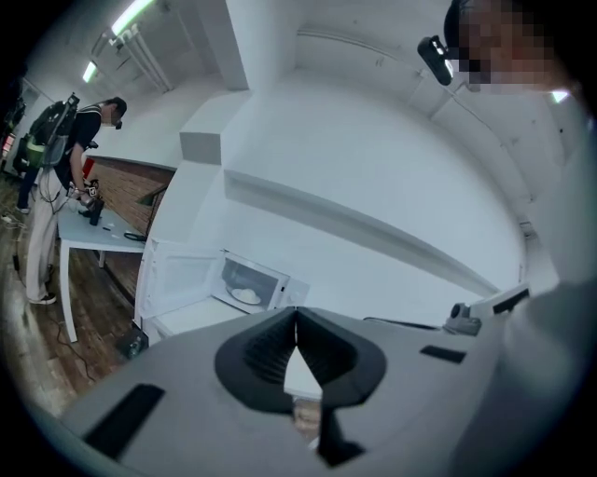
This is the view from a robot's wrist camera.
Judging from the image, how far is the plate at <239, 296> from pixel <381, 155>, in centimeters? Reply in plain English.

The distance separating the plate at <239, 296> and pixel <381, 155> is roughly 128.7 cm.

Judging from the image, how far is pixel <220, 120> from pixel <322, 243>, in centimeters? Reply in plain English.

The distance separating pixel <220, 120> and pixel <322, 243> is roughly 108.4 cm.

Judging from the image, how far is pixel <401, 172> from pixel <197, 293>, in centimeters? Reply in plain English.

The distance separating pixel <401, 172> and pixel <197, 293> is roughly 142.2 cm.

